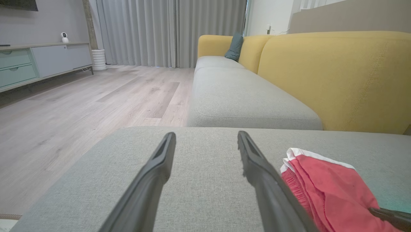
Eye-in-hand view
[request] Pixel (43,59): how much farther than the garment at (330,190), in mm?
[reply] 1477 millimeters
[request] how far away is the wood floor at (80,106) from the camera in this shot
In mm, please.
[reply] 1431 millimeters
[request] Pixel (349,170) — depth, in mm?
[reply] 236 millimeters
